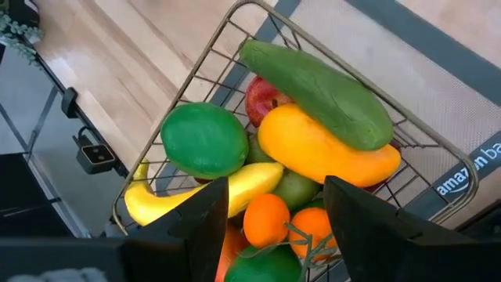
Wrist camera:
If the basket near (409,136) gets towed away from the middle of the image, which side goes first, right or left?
right
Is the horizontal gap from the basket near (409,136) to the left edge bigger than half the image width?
yes
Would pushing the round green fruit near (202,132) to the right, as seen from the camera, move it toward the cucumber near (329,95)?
yes
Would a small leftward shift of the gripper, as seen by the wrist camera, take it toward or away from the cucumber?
away from
